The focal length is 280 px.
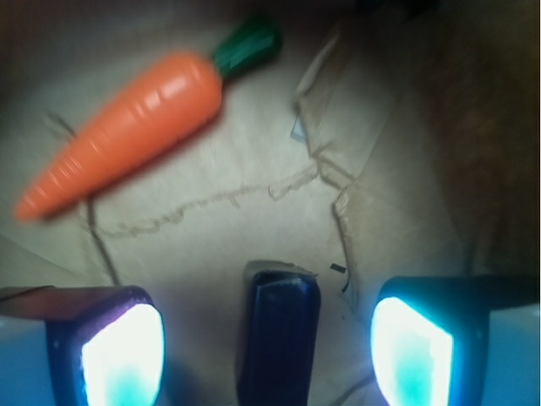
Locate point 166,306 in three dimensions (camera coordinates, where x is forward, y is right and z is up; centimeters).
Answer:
(11.9, -3.9, -4.3)

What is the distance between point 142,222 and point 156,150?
3.2 centimetres

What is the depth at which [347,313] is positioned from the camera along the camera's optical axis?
126 millimetres

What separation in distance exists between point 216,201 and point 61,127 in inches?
2.96

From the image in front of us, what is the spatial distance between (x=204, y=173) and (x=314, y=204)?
5.1cm

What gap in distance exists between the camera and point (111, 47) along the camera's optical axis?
11.5 centimetres

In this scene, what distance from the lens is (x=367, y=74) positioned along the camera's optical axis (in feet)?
0.410

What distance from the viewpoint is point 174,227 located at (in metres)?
0.121

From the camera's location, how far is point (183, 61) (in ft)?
0.328

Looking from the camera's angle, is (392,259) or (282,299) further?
(392,259)

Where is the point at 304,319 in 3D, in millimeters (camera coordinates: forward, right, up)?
(87, 15, -35)

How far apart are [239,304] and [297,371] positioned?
4.2 centimetres

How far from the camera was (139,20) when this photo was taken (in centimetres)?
11.3

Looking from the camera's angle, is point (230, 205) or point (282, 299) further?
point (230, 205)

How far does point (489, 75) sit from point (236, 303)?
0.142 metres

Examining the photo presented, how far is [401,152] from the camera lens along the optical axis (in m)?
0.127

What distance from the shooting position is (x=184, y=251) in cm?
12.1

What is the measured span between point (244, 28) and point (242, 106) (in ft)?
0.102

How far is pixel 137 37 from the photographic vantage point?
0.379ft

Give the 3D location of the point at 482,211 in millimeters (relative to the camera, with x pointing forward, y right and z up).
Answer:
(118, 101, -2)

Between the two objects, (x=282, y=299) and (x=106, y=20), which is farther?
(x=106, y=20)
